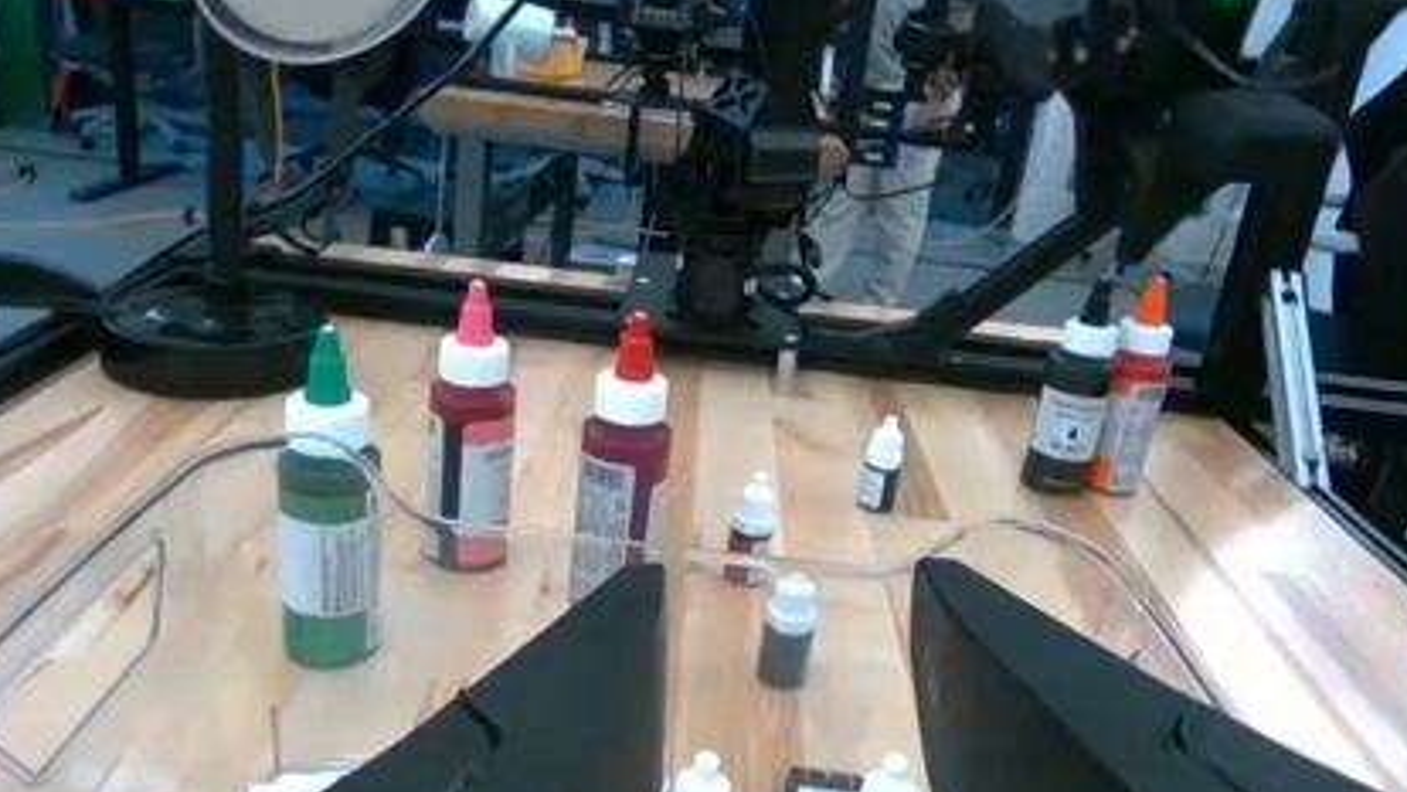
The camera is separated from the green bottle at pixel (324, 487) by 369 millimetres.
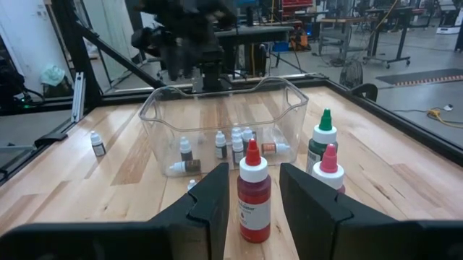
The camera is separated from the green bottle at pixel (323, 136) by 276 millimetres.
